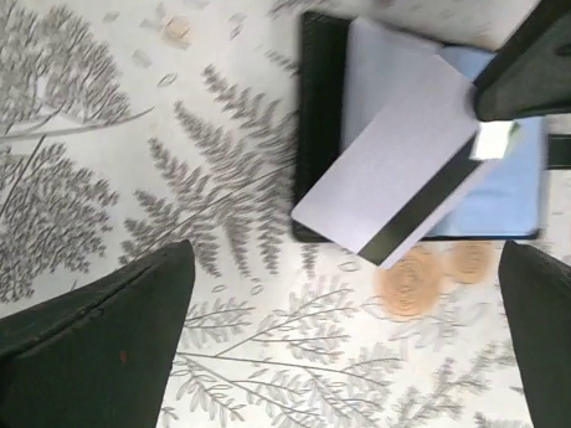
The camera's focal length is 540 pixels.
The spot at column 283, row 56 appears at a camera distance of 0.24 m.
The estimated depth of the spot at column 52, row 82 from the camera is 0.21 m.
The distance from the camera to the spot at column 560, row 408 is 0.10 m.
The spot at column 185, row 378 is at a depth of 0.23 m.
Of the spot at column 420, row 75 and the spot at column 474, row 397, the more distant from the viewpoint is the spot at column 474, row 397.
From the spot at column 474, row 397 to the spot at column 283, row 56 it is 0.21 m.
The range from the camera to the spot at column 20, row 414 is 0.08 m.
